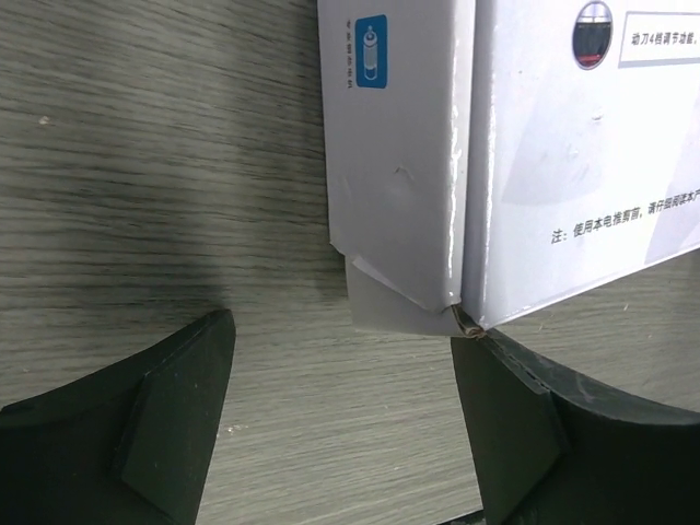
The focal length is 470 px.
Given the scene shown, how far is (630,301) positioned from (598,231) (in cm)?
17.7

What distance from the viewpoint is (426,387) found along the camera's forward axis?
0.213 m

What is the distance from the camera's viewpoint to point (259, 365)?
0.163 meters

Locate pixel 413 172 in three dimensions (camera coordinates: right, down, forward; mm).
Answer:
(15, -21, 112)

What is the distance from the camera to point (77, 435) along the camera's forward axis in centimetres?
6.5

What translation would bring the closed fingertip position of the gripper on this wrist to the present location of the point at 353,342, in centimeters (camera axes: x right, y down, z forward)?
(0.5, 1.2, 3.3)

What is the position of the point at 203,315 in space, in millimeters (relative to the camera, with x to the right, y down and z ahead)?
(-45, 17, 147)

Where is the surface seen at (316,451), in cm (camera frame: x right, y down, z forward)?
(-1.4, 7.6, 19.1)

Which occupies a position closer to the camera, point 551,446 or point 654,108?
point 551,446

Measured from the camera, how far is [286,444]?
182 mm

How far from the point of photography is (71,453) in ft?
0.209

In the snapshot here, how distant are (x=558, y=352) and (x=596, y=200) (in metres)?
0.148

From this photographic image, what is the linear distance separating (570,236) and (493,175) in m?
0.039

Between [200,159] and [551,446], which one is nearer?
[551,446]

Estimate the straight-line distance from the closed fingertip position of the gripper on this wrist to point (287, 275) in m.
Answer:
0.024

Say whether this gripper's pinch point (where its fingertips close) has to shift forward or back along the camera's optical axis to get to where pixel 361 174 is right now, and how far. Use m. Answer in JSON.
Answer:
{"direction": "back", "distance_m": 0.019}

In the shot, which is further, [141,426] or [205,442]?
[205,442]

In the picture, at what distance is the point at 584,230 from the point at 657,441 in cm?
9.3

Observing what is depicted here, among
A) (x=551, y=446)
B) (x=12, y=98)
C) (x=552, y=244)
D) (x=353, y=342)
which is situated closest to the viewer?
(x=551, y=446)

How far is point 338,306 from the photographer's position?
172 millimetres

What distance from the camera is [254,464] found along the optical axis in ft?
0.581

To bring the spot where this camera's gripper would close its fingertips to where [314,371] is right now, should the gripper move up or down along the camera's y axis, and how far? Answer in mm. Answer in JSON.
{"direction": "down", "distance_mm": 22}

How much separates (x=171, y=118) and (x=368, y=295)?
0.075 metres

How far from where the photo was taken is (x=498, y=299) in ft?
0.386

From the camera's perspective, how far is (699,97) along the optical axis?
0.479 ft

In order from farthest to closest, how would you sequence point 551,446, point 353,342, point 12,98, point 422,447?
point 422,447 → point 353,342 → point 12,98 → point 551,446

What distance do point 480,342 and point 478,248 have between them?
0.024m
